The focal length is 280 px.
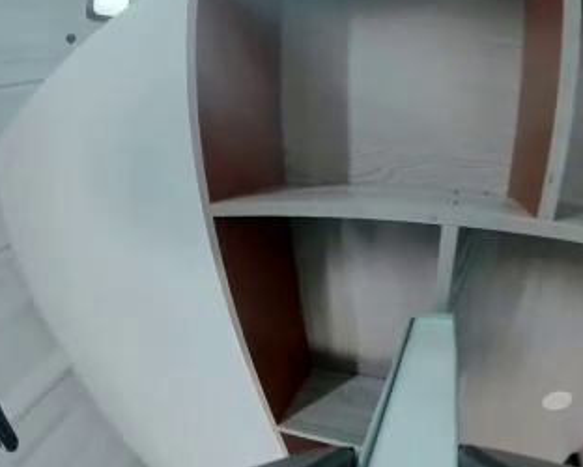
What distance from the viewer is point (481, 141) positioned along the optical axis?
0.807 ft

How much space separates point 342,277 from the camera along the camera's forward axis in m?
0.380

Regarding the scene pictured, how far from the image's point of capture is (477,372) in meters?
0.309

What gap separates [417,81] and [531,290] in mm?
274

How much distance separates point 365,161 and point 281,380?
0.311 meters

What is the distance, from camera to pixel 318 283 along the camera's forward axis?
1.327ft

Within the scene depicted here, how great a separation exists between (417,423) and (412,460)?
0.016 meters

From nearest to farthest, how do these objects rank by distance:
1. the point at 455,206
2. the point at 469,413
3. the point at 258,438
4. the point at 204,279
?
the point at 455,206
the point at 469,413
the point at 204,279
the point at 258,438

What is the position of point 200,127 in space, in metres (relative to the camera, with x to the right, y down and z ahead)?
(-0.081, -0.092, 0.263)

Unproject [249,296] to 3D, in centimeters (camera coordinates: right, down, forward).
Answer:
(-4.9, 6.8, 32.9)

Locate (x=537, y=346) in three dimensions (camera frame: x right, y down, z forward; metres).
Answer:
(0.318, 0.138, 0.253)

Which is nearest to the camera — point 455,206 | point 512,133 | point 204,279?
point 455,206

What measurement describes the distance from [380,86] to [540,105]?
170 mm

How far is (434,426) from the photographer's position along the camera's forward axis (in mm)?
80

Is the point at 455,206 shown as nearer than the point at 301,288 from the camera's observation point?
Yes

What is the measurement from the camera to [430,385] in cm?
9.8

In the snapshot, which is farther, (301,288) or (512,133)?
(301,288)

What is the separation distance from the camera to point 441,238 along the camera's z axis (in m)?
0.177

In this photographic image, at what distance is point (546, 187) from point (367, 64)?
231 mm

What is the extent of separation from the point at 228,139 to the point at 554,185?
27.7 cm

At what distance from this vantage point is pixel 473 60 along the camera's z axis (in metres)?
0.232

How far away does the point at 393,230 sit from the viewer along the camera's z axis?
32.4 cm

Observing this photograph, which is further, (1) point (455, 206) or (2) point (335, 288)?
(2) point (335, 288)
